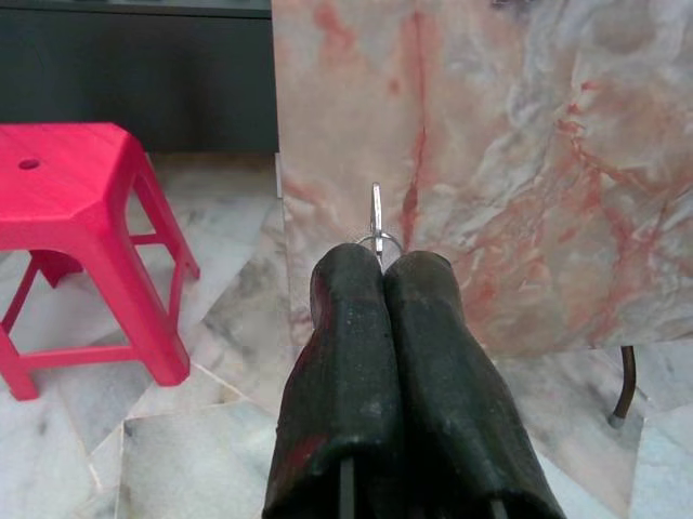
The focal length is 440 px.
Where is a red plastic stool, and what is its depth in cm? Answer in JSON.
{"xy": [68, 175], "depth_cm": 65.1}
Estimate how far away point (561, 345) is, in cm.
69.7
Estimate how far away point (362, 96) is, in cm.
37.6
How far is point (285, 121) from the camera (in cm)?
38.2
